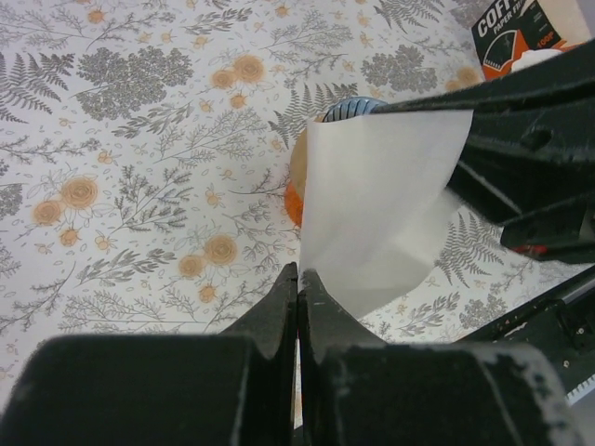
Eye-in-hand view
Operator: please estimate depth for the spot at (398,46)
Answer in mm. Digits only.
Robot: 591
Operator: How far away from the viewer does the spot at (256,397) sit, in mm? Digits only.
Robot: 42
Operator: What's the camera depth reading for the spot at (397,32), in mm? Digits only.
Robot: 597
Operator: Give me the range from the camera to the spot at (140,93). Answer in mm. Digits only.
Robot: 480
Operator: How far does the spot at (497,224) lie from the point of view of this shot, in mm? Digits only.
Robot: 170
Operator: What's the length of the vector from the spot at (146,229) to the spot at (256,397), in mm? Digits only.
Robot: 442
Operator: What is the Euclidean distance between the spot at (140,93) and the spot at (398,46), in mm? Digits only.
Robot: 404
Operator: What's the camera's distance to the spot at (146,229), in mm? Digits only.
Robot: 443
